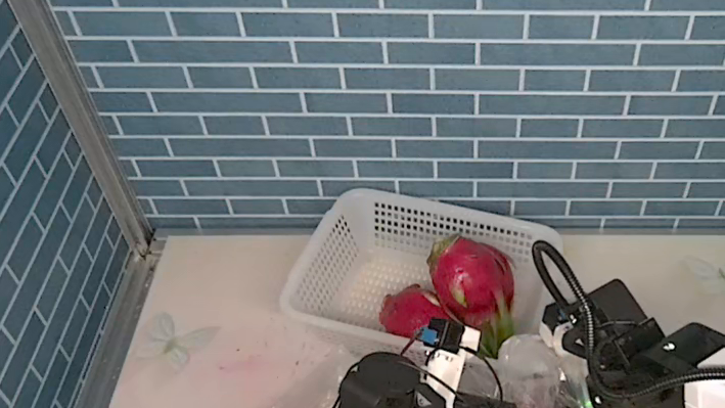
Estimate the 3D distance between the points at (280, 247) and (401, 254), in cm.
20.9
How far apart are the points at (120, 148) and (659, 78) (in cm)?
79.6
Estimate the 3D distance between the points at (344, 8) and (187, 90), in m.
0.268
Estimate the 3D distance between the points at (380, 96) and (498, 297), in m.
0.336
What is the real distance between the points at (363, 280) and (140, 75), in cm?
42.2
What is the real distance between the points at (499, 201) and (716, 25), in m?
0.413
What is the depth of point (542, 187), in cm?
120.1
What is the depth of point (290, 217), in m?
1.250
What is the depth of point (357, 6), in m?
0.967
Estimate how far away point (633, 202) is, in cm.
122.7
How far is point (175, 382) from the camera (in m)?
1.058
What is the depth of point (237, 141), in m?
1.127
